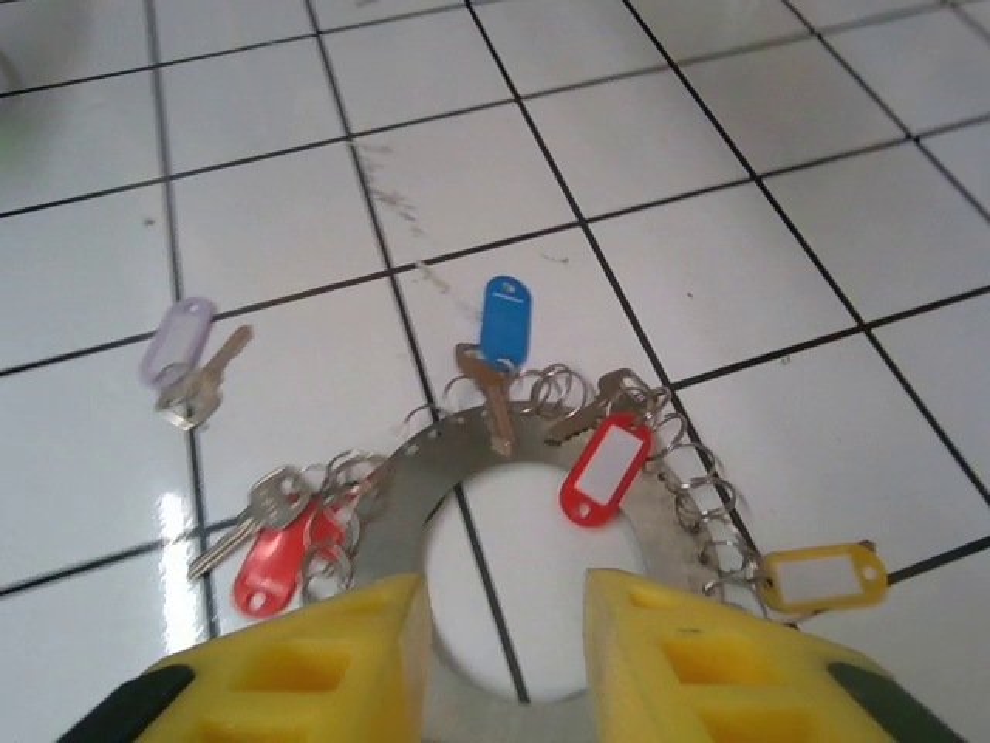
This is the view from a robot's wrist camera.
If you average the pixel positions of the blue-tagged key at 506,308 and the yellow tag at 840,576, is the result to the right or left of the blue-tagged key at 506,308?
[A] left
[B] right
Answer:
[B]
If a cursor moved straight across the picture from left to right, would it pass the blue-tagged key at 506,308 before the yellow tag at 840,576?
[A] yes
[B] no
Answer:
[A]
